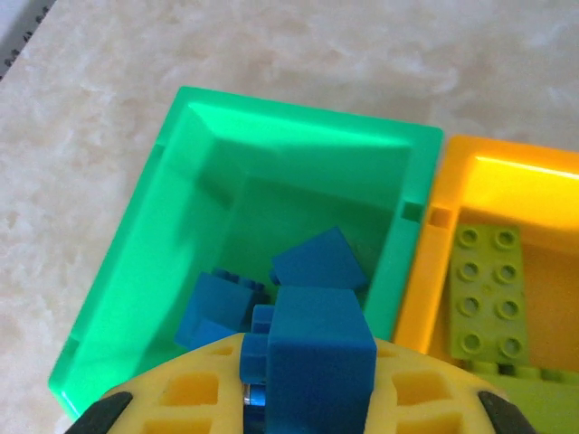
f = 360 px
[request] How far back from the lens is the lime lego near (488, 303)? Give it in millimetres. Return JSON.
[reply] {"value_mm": 160}
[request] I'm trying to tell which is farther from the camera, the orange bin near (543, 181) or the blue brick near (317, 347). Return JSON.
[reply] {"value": "orange bin"}
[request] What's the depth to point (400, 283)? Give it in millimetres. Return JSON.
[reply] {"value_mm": 120}
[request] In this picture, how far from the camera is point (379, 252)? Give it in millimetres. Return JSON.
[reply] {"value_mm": 198}
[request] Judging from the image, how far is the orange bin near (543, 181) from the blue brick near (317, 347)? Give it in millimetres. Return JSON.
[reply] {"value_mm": 114}
